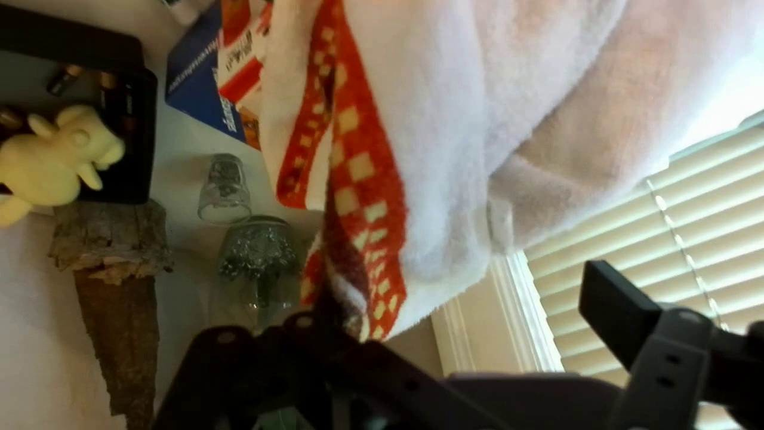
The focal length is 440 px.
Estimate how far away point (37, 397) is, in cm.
40.0
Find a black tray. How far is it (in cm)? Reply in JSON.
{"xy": [146, 137], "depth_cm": 35.1}
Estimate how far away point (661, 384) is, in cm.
8.4
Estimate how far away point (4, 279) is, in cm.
41.7
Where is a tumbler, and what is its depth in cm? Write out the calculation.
Position in the image: (226, 188)
Edges: (201, 189), (248, 189)
Size in pixels = 248 − 201 = 47 px
True size ≈ 4.5 cm
Distance from the camera = focal length × true size ÷ size in pixels = 440 × 4.5 ÷ 47 = 42.1 cm
